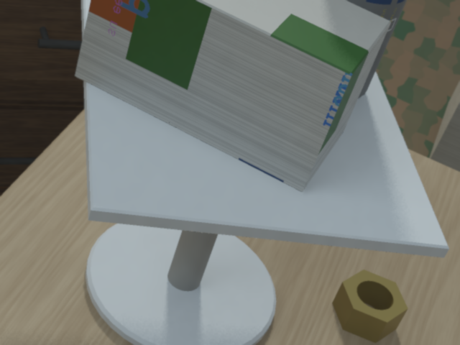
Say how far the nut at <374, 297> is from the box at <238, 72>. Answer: As the crow flies, the nut at <374, 297> to the box at <238, 72> is 0.246 m.
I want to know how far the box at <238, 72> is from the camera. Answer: The distance between the lens and the box at <238, 72> is 0.447 m.
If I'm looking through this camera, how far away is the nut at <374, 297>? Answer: The estimated depth of the nut at <374, 297> from the camera is 0.638 m.
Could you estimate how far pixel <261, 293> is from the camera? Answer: The distance between the camera and pixel <261, 293> comes out to 0.613 m.
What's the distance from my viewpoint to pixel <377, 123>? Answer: From the viewpoint of this photo, pixel <377, 123> is 0.530 m away.
